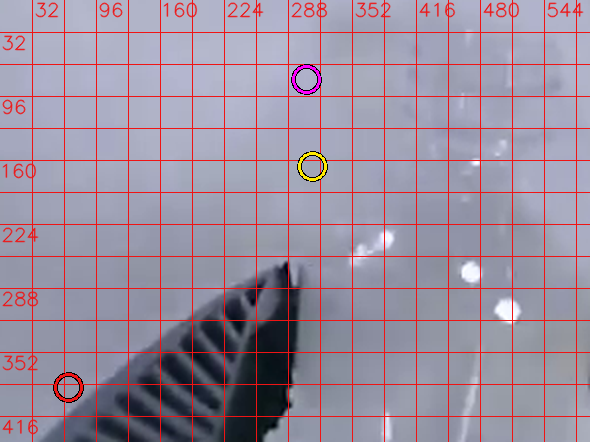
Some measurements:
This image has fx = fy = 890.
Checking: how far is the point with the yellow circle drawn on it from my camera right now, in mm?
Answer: Roughly 150 mm from the viewpoint.
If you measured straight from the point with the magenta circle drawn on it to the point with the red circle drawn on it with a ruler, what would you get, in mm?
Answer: They're about 76 mm apart.
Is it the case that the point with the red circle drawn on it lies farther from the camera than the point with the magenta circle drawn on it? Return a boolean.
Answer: True
